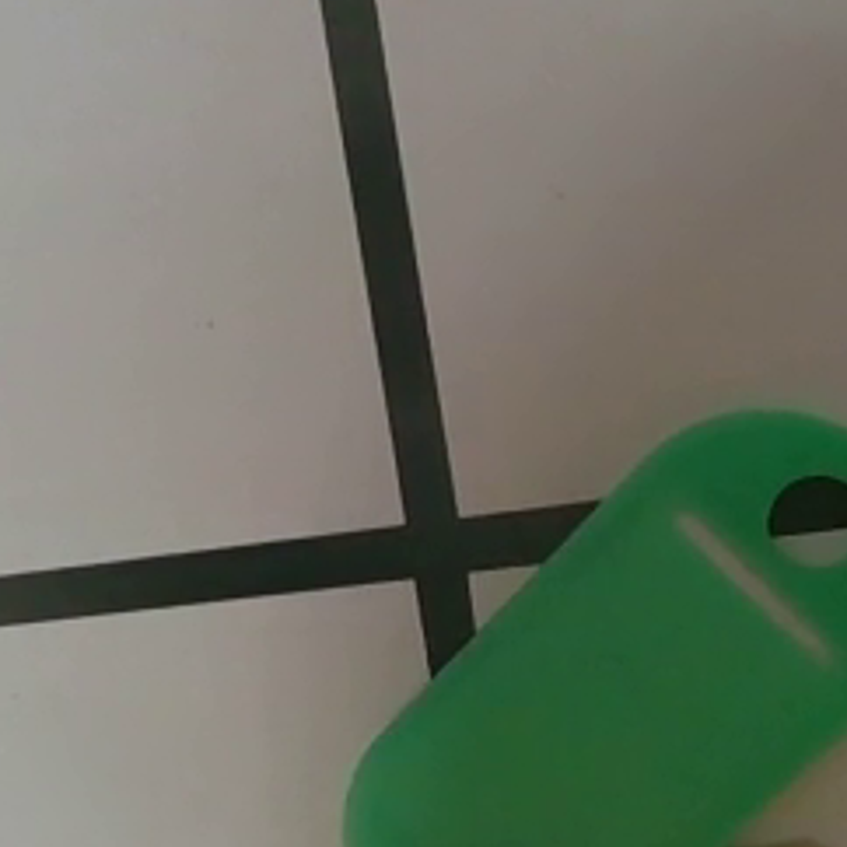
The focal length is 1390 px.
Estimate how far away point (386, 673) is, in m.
0.10
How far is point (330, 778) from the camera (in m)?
0.10
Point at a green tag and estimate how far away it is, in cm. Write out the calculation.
Pixel: (673, 666)
Endpoints: (530, 588), (753, 811)
Apparent size = √((753 - 530)² + (811 - 588)²) = 315 px
Real size ≈ 2.1 cm
Distance = focal length × real size / apparent size = 1390 × 2.1 / 315 = 9.3 cm
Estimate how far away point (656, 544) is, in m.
0.09
